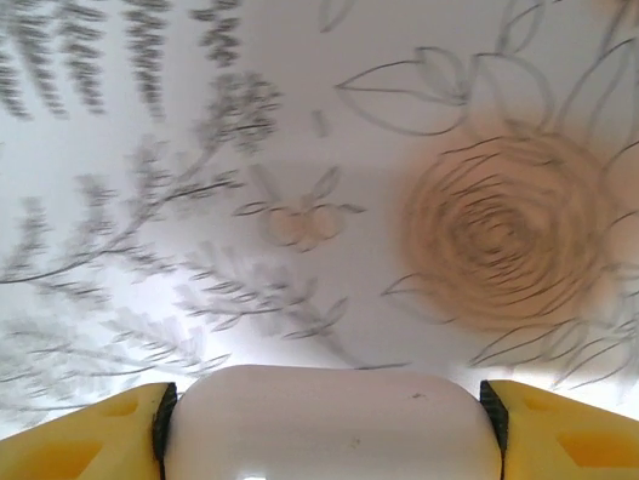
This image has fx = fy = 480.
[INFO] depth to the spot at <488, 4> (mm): 85
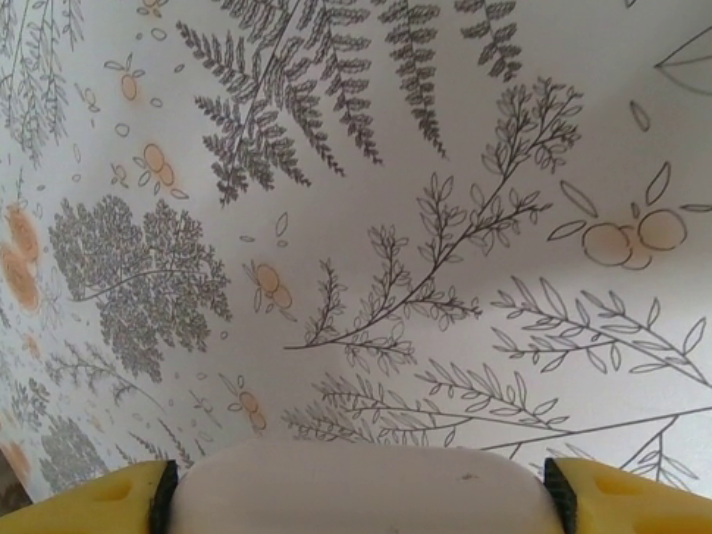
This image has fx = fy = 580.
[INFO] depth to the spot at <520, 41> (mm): 110
